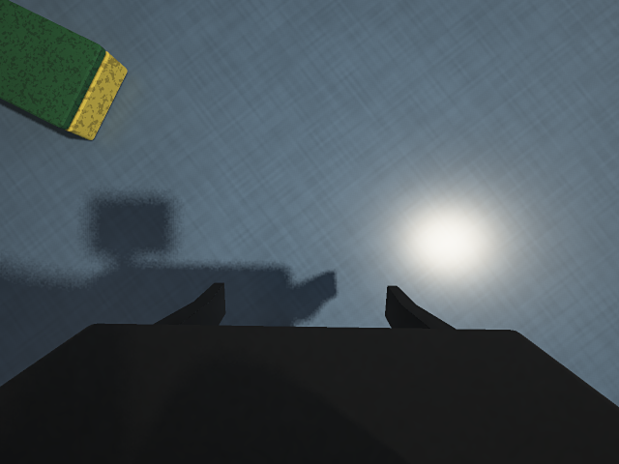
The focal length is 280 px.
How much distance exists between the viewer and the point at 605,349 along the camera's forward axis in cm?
19.6

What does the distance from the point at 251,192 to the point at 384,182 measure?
3.78 inches

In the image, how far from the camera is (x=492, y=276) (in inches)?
7.80

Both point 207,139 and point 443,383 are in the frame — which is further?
point 207,139

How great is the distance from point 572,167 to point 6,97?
1.257ft

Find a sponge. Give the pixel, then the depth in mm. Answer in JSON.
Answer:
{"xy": [55, 72], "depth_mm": 178}

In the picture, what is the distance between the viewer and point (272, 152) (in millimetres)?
203

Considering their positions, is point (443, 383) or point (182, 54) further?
point (182, 54)

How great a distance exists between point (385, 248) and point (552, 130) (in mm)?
145

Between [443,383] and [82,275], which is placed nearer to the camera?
[443,383]

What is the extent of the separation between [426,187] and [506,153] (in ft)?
0.203

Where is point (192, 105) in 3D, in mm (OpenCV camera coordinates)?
(-85, -92, 204)

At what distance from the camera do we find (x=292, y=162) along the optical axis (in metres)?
0.202

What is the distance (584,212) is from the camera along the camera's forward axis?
19.7cm

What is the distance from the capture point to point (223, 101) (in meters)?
0.204

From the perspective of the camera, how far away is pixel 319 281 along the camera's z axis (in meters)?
0.201

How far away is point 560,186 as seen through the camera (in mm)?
198

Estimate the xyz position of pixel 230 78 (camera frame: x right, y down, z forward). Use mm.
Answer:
(-58, -112, 204)
